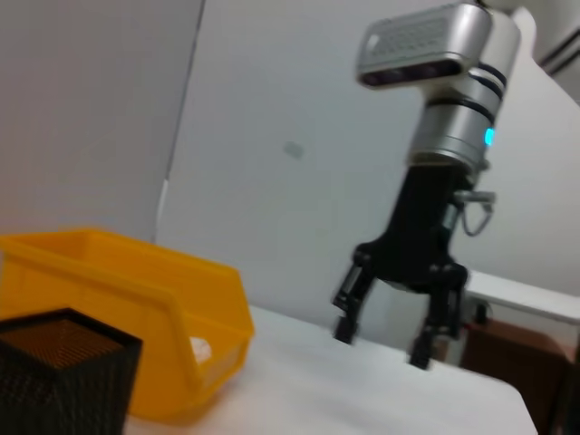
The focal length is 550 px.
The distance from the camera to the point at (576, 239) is 2.7 m.
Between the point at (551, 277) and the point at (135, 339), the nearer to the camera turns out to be the point at (135, 339).
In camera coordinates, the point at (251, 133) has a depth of 0.9 m.
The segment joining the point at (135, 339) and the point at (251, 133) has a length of 0.6 m.
